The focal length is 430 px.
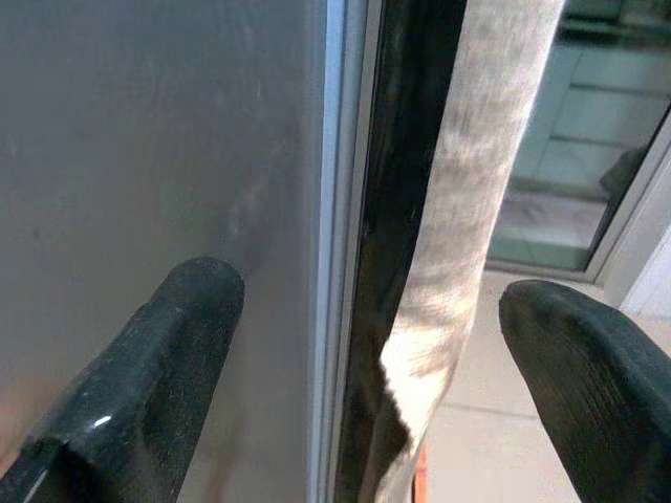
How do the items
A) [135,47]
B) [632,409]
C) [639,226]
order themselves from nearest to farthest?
[632,409] → [135,47] → [639,226]

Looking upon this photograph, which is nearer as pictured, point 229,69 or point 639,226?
point 229,69

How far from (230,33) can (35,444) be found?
0.072 metres

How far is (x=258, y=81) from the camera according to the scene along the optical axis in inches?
3.34

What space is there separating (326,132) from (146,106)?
0.125 feet

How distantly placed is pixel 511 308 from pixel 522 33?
0.057 meters

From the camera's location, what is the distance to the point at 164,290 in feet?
0.282

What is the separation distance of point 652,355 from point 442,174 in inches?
2.06

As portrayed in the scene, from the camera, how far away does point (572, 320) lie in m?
0.074

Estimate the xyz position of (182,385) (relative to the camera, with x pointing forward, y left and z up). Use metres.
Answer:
(0.068, 0.026, -0.021)

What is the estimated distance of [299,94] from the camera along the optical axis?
86 millimetres

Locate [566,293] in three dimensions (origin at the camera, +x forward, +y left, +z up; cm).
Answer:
(8.3, -4.2, -0.7)

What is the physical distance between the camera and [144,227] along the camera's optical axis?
0.105m

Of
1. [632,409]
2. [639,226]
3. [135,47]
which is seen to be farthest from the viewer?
[639,226]

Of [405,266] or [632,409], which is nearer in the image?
[632,409]

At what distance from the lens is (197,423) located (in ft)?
0.255

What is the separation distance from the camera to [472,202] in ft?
0.340

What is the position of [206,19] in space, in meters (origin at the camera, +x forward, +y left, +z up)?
(0.079, 0.026, 0.044)

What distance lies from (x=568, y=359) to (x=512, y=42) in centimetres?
6.1

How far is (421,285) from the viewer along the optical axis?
0.384 ft

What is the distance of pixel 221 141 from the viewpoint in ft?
0.303

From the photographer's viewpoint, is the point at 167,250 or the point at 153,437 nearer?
the point at 153,437
